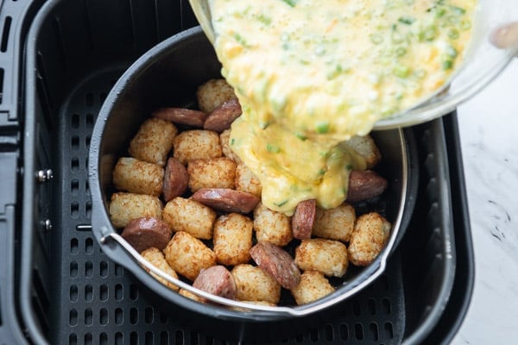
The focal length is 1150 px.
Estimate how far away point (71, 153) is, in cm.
65.1
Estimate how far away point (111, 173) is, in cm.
62.8
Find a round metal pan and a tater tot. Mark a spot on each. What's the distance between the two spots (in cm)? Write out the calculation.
Round metal pan: at (180, 89), depth ≈ 65.7 cm
Tater tot: at (368, 238), depth ≈ 61.1 cm
Difference across the image ≈ 13.2 cm
Depth difference = 65.7 − 61.1 = 4.6 cm
Total distance = √(difference across the image² + depth difference²) = √(13.2² + 4.6²) = 14.0 cm
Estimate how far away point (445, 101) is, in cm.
53.9
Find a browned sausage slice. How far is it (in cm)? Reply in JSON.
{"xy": [226, 199], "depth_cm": 61.1}
